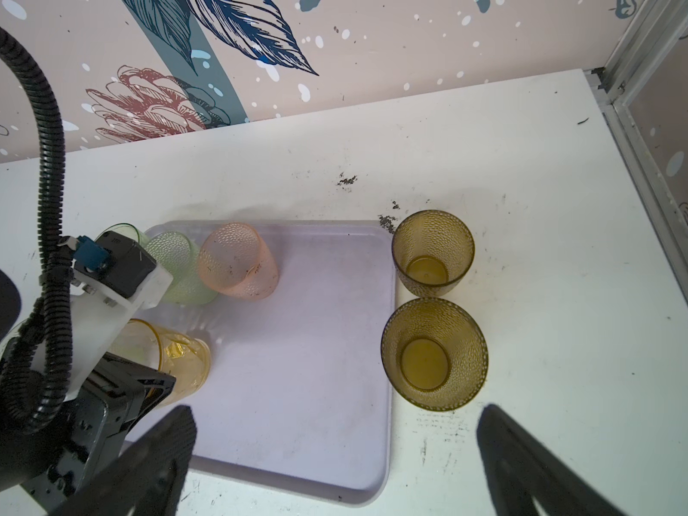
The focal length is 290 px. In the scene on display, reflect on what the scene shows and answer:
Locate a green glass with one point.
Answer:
(179, 268)

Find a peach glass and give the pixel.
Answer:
[238,262]

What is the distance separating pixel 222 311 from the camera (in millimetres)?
370

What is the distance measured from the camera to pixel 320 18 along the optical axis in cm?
38.3

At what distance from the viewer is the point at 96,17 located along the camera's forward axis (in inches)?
15.09

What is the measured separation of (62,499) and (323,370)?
0.209 meters

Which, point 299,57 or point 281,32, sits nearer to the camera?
point 281,32

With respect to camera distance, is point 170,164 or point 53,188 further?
point 170,164

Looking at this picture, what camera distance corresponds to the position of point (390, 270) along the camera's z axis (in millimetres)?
348

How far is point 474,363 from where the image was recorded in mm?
233

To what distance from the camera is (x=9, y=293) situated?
0.390ft

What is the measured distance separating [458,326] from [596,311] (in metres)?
0.163

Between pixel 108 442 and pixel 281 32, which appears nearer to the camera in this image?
pixel 108 442

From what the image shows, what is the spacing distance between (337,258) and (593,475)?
300 mm

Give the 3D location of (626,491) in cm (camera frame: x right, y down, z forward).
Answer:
(23.0, 17.9, 24.5)

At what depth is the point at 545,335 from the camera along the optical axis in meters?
0.297

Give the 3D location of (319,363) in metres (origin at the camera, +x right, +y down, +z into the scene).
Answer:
(-0.028, 0.109, 0.324)

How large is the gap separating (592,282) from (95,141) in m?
0.833

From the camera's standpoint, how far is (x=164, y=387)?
0.254 metres
